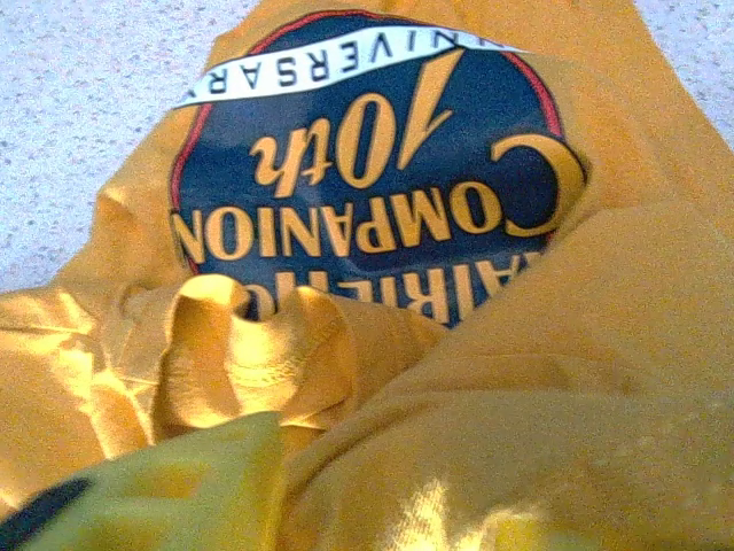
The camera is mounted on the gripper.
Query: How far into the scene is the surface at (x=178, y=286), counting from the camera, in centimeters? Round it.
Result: Roughly 16 cm from the viewpoint.
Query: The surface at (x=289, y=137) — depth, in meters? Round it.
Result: 0.19 m, roughly.
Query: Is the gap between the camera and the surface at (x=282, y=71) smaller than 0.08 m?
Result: no
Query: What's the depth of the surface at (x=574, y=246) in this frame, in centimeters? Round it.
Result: The camera is 13 cm from the surface at (x=574, y=246).
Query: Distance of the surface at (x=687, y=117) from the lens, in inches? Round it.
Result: Depth: 8 in.
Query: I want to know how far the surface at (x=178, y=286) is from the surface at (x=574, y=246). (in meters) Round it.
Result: Roughly 0.14 m in a straight line.
